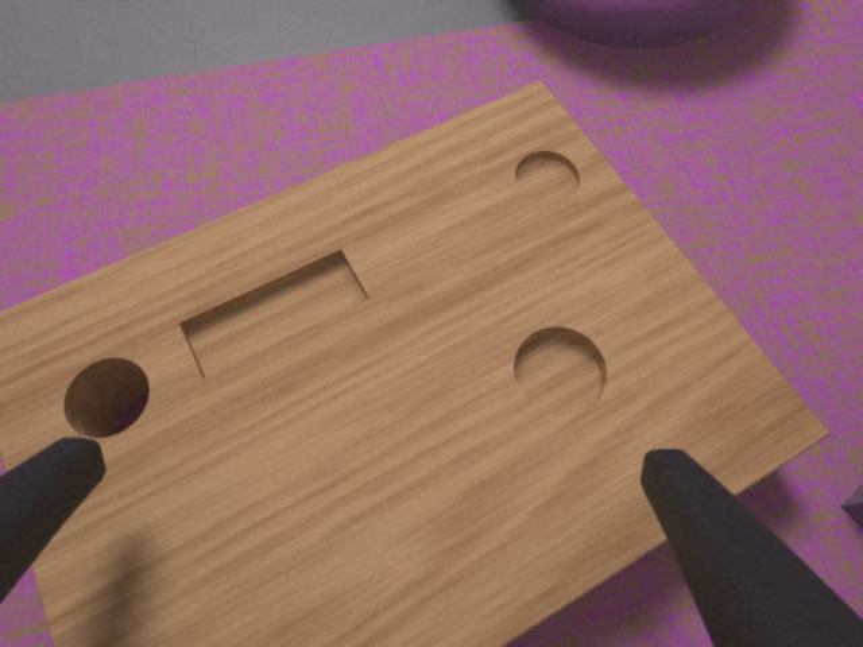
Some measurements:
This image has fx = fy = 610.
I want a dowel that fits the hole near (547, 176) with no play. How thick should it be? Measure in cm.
2
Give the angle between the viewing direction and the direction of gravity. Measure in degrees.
23
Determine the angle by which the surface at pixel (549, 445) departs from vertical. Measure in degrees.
90
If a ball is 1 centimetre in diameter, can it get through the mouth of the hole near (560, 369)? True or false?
true
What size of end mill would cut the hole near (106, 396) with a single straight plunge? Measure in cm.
2
